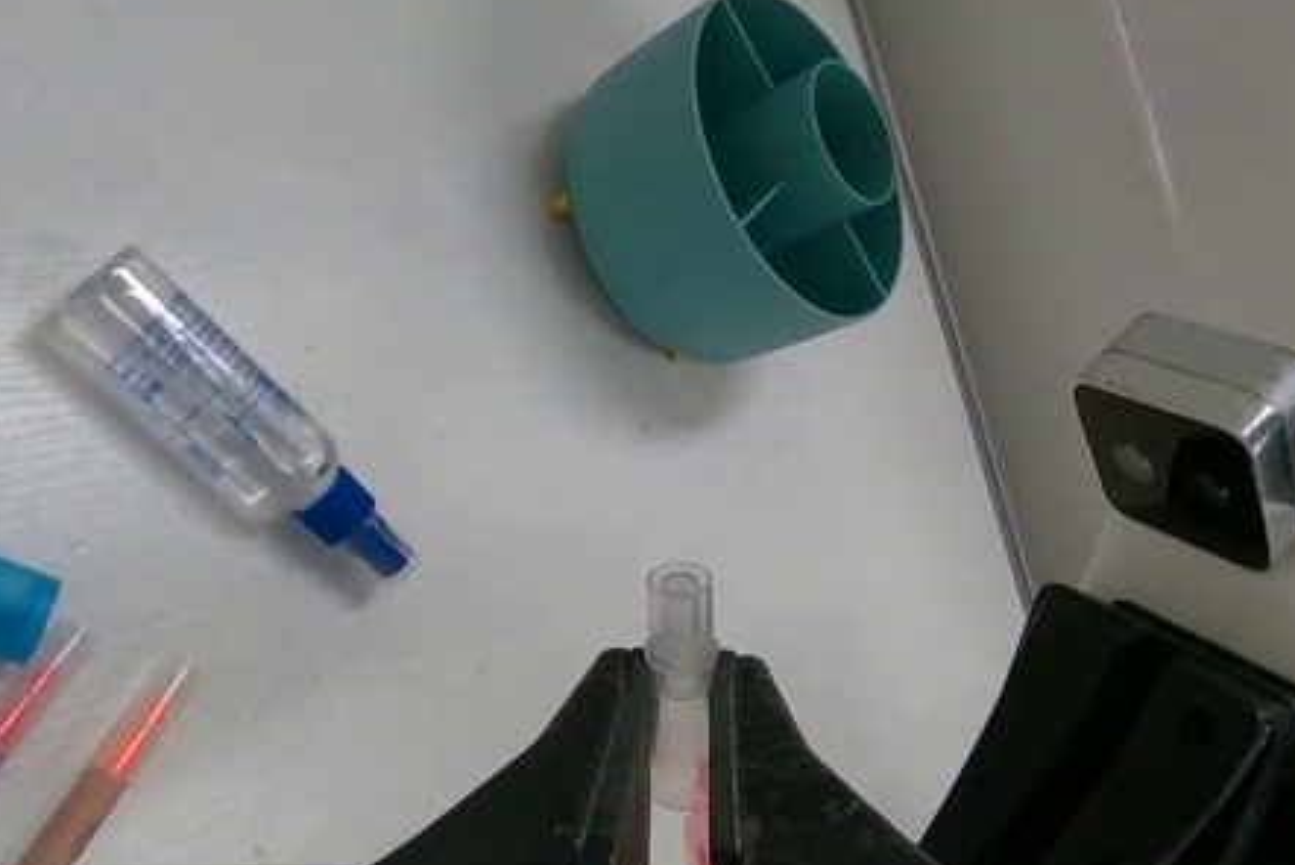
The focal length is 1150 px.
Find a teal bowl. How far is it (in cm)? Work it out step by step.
Position in the image: (654, 212)
Edge pixels: (645, 45), (825, 333)
Span in pixels = √((825 - 645)² + (333 - 45)²) = 340 px
Physical span ≈ 13.8 cm
Distance = focal length × physical span / span in pixels = 1150 × 13.8 / 340 = 46.7 cm
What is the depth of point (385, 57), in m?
0.449
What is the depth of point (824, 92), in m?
0.487
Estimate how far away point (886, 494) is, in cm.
67.4
